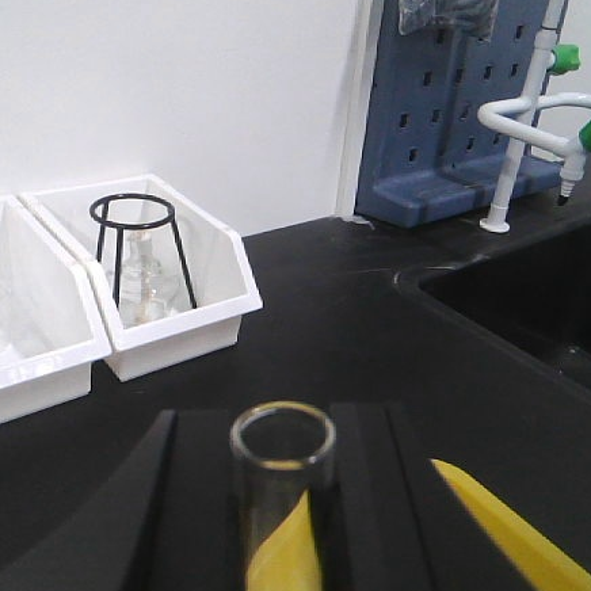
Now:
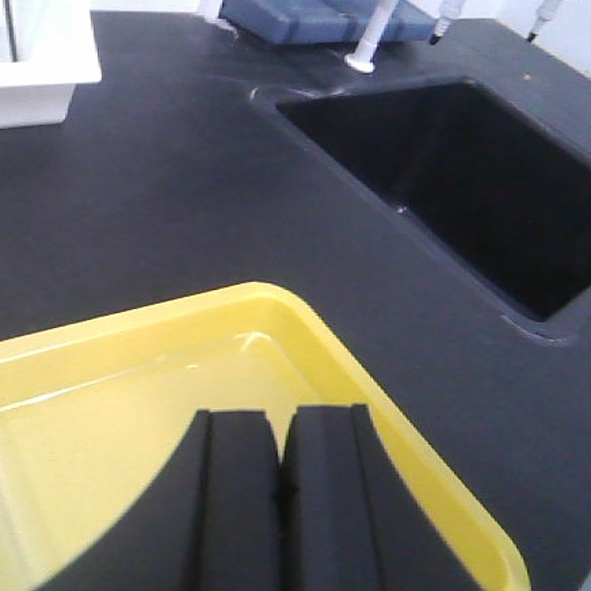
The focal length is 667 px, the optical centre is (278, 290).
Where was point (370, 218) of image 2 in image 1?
[534, 384]
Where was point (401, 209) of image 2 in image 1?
[573, 350]
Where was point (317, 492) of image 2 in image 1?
on the gripper
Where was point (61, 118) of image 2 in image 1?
[234, 340]
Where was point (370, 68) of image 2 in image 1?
[506, 228]
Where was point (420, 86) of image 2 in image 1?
[562, 232]
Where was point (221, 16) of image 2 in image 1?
[356, 213]
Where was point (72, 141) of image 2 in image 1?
[246, 359]
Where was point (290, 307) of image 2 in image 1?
[465, 498]
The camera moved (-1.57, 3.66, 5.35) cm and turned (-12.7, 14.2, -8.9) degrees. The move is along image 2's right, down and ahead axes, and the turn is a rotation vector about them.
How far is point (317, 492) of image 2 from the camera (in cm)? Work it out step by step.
In image 1: it moves with the camera, so can't triangulate
Estimated depth ≈ 9.3 cm
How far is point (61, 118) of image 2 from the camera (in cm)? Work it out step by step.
In image 1: (234, 340)
Lens distortion: small
Without the rotation = (234, 340) rotated by (12.7, -14.2, 8.9) degrees = (64, 169)
Disparity in y = 169 - 118 = 51 px
Pixels from centre = 169 - 290 = -121 px
Depth = (focal length × move down - pixels from centre × move ahead) / disparity = (667 × 3.66 - (-121) × 5.35) / 51 = (2441.22 - (-647.35)) / 51 = 3088.57 / 51 = 60.6 cm
